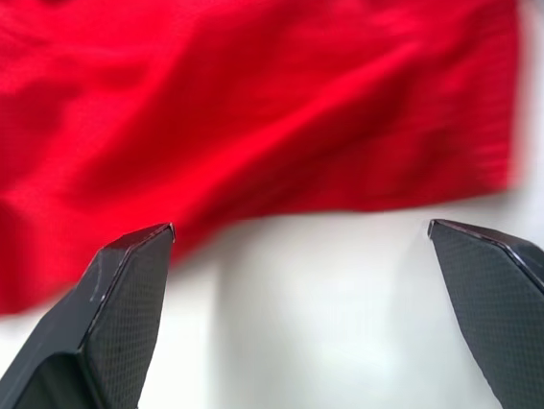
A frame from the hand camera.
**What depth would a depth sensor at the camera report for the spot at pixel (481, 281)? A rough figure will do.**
Approximately 8 centimeters.

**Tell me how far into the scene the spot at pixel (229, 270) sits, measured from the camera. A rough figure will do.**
Approximately 13 centimeters.

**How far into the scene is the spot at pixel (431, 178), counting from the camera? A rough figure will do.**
Approximately 10 centimeters.

